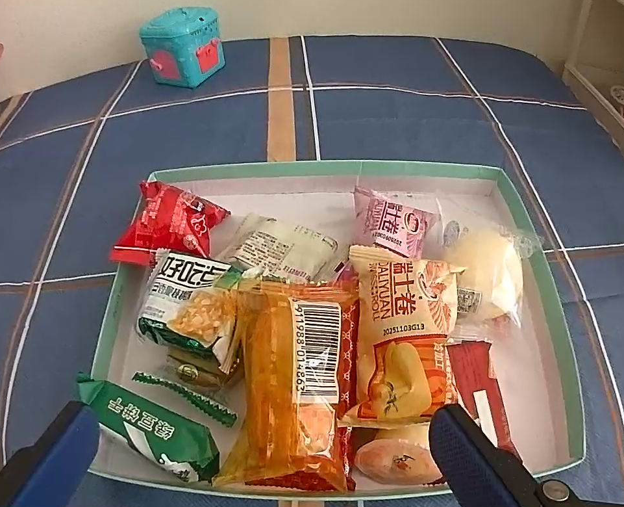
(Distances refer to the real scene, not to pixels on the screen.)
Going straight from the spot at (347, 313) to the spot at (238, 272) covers 63 mm.
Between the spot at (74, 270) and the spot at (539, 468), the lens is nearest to the spot at (539, 468).
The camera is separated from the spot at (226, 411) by 206 mm.
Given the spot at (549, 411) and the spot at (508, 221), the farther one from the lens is the spot at (508, 221).
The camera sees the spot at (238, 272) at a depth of 216 mm.
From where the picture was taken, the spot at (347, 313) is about 212 mm away.
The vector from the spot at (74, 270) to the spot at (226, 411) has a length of 182 mm.
